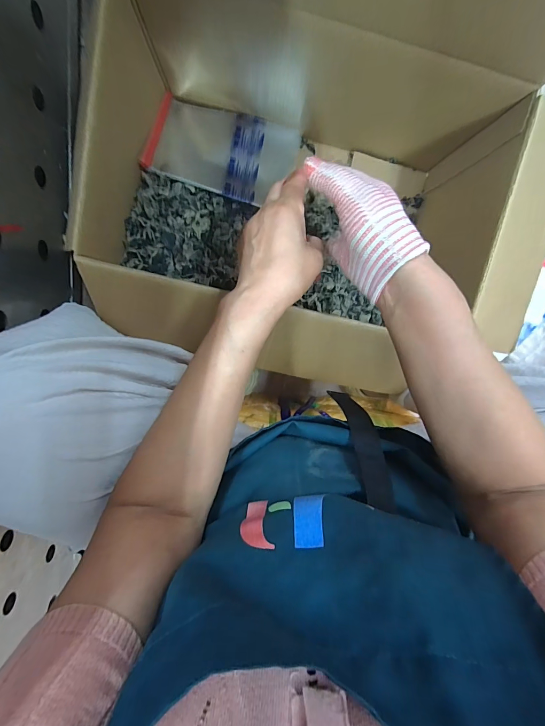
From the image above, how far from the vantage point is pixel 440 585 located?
0.626 feet

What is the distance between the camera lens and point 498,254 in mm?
416

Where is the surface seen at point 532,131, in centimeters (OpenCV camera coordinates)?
(29.5, -26.2, 39.2)

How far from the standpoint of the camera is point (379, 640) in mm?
164

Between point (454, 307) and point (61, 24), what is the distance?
0.600 meters

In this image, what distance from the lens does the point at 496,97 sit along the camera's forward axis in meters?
0.430

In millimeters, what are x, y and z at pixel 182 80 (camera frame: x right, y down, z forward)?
(-134, -421, 515)

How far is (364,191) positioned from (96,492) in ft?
1.028

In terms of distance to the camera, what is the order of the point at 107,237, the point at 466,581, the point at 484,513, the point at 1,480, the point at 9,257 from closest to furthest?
1. the point at 466,581
2. the point at 1,480
3. the point at 484,513
4. the point at 9,257
5. the point at 107,237

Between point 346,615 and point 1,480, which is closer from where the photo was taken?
point 346,615

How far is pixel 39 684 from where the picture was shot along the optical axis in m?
0.161

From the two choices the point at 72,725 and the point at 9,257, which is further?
the point at 9,257

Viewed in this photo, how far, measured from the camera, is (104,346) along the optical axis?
33.1cm

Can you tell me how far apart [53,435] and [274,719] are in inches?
8.12

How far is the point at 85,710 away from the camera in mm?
157

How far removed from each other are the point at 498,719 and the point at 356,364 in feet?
1.328

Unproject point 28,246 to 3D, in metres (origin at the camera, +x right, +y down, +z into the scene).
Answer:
(-0.293, -0.140, 0.415)

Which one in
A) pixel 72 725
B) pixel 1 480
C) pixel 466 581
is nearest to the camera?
pixel 72 725

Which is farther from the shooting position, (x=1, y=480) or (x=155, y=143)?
(x=155, y=143)

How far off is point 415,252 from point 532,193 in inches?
11.75

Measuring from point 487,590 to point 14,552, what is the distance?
0.531 metres

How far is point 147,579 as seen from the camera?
22.4 centimetres

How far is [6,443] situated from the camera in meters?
0.224
